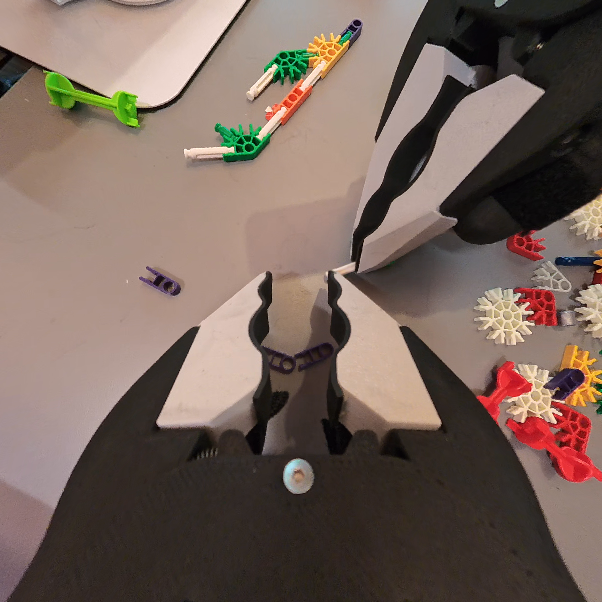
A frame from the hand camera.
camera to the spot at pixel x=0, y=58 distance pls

Somewhere near 0.182m.

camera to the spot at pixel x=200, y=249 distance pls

Somewhere near 0.167m.

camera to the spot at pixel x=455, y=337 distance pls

Somewhere near 0.168m.

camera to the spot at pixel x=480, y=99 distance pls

Somewhere near 0.087m.

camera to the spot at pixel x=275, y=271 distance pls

Somewhere near 0.168m.

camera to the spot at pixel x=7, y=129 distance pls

Somewhere near 0.172m.

